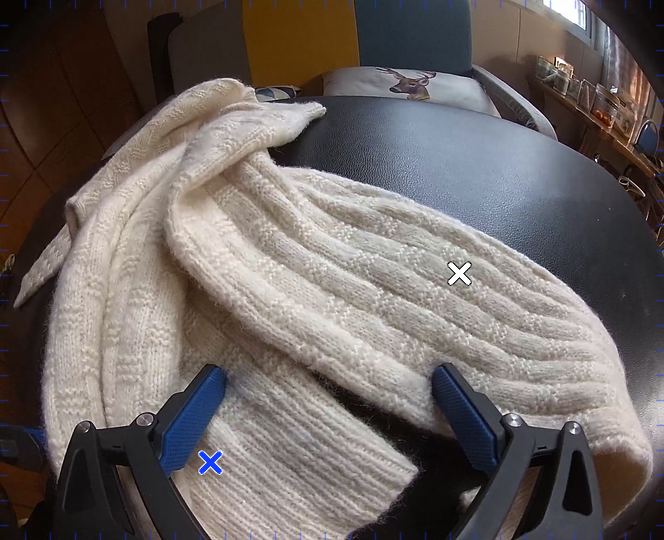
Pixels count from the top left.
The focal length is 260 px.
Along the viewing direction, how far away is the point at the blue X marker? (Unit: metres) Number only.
0.083
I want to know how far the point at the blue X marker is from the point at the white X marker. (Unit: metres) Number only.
0.148
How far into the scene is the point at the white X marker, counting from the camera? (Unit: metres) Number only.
0.119
